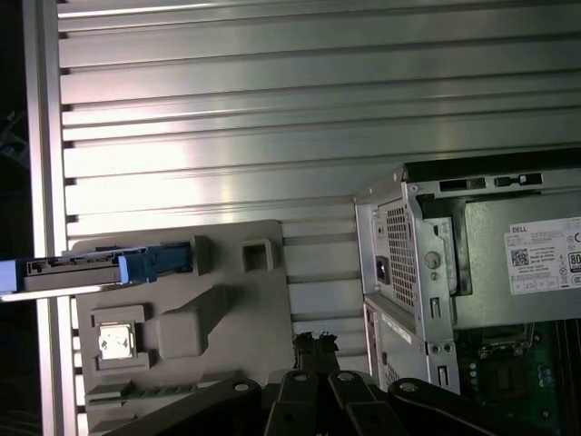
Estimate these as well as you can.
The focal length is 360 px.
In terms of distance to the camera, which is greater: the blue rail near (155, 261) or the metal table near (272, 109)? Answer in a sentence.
Of the blue rail near (155, 261) and the metal table near (272, 109), the more remote from the camera is the metal table.
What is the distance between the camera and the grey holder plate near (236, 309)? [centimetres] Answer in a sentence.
The distance from the camera to the grey holder plate near (236, 309) is 36.4 cm.
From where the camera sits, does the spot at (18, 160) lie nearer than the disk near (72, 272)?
no
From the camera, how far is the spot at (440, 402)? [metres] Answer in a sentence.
The estimated depth of the spot at (440, 402) from the camera is 0.100 m.
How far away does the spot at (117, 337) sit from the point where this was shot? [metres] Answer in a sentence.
Along the camera's viewing axis, the spot at (117, 337) is 0.350 m out.
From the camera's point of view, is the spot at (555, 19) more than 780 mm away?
no
